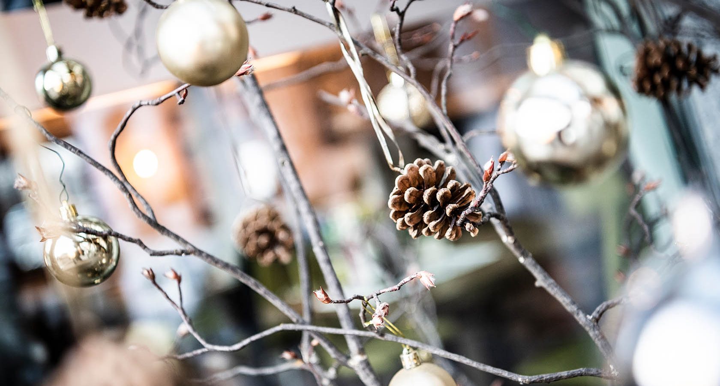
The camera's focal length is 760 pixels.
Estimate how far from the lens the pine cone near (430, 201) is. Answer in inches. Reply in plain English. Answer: Estimated at 15.2in.
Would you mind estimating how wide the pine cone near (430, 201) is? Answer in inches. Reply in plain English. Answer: It measures about 1.9in.
